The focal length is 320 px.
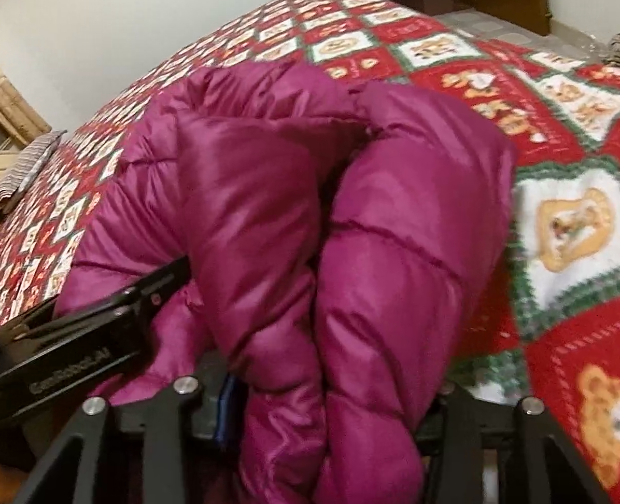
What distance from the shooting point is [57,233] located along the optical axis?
41.4 centimetres

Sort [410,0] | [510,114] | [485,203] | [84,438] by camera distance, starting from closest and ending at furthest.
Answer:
[84,438] < [485,203] < [510,114] < [410,0]

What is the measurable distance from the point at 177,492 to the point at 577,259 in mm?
148

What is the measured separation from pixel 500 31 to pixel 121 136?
211.1 cm

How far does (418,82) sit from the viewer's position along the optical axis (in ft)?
0.762

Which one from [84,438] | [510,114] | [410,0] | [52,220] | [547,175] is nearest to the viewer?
[84,438]

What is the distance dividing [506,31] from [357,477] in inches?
89.73

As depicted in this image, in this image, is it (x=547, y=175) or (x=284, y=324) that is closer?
(x=284, y=324)

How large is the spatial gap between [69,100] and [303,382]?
8.042ft

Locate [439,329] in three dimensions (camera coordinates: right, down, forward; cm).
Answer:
(3.4, 2.0, 7.8)

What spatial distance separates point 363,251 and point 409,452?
52 millimetres

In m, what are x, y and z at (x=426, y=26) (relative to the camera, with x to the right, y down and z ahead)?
(0.141, -0.273, 0.302)

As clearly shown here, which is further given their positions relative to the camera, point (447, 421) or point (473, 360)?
point (473, 360)

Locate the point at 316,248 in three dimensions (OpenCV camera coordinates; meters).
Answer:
(0.002, -0.001, 0.093)

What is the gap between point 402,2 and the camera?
2.109m

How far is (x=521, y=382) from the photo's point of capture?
0.295 ft

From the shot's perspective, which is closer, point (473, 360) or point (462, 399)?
point (462, 399)

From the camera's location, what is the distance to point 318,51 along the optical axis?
361 millimetres

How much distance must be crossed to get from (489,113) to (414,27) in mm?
230

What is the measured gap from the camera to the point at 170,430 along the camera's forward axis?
64mm

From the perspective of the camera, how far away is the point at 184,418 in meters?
0.071

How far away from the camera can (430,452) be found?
0.229 ft

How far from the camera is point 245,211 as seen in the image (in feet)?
0.267
